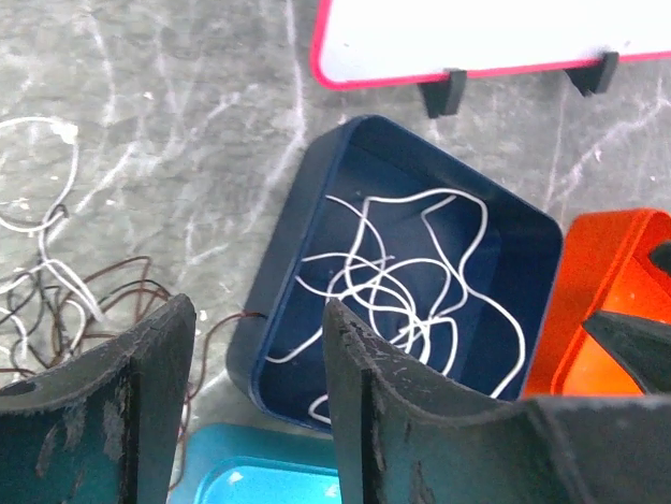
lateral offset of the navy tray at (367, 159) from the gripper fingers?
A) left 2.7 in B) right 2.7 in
B
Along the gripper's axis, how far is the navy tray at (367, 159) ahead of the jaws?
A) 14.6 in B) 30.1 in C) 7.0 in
C
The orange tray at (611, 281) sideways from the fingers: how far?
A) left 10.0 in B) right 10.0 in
B
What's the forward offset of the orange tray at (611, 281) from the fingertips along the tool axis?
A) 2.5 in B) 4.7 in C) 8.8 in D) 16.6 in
B
